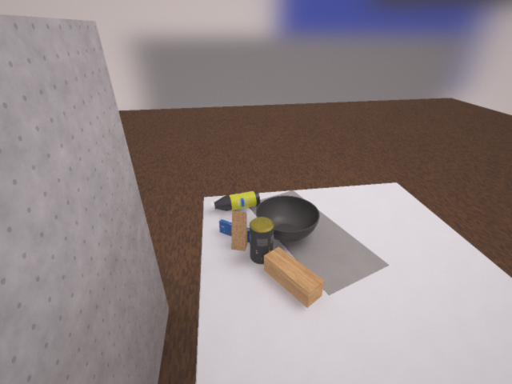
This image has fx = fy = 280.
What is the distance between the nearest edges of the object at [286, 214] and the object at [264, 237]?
0.8 centimetres
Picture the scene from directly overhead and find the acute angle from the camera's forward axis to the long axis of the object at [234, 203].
72 degrees
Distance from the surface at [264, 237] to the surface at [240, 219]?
10.9 centimetres
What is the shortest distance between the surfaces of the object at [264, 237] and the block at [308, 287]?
0.9 centimetres
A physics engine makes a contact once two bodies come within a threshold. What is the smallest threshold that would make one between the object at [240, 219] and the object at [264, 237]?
2.2 centimetres
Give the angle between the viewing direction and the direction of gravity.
59 degrees
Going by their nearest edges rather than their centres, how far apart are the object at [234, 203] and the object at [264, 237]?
20.7 centimetres
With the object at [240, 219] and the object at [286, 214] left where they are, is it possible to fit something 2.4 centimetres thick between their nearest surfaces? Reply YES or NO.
YES
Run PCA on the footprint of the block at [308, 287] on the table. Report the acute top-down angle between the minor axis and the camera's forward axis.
50 degrees
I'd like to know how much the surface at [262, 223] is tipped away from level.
0 degrees
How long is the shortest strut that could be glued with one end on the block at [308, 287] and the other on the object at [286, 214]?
3.8 centimetres
